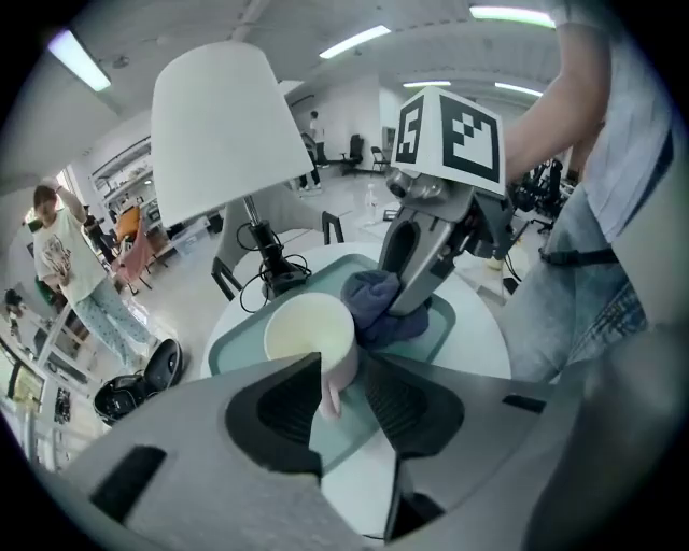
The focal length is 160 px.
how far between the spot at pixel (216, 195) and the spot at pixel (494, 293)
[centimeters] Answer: 84.4 centimeters
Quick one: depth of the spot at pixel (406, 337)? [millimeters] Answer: 166 millimeters
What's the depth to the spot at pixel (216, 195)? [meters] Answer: 0.106 meters
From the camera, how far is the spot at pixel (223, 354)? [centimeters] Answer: 21.2 centimeters
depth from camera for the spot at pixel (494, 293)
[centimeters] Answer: 52.4 centimeters
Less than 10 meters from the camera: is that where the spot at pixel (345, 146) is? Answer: yes
